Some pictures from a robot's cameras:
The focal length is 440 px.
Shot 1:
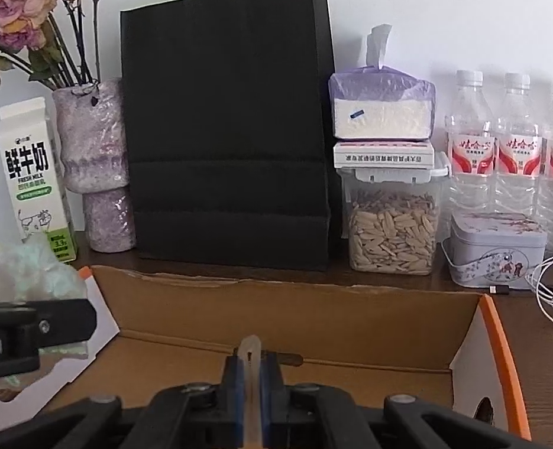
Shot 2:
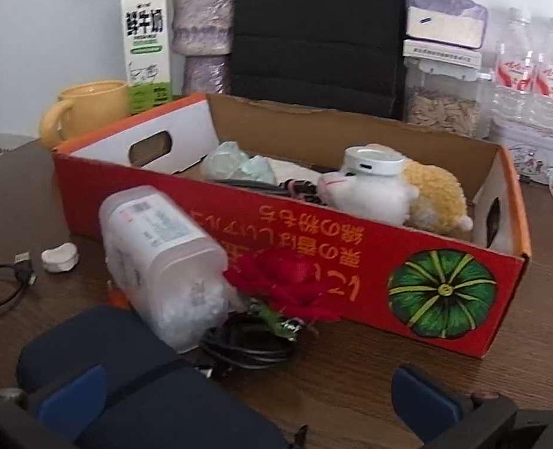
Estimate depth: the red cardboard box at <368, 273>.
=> 234 millimeters
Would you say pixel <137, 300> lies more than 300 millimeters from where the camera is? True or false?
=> false
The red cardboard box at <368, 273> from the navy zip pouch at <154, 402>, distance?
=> 130 millimeters
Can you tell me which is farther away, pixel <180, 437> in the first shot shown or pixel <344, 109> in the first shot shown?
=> pixel <344, 109> in the first shot shown
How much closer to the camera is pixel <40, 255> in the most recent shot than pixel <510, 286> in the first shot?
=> 116 millimeters
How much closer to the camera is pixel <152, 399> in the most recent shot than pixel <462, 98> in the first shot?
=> 313 millimeters
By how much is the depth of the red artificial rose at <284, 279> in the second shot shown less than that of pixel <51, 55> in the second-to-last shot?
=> 274 millimeters
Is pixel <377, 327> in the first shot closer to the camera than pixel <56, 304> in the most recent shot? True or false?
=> false
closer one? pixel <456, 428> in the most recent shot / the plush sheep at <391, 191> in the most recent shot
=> pixel <456, 428> in the most recent shot
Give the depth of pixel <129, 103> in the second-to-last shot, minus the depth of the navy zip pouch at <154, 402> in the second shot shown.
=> 352 millimeters
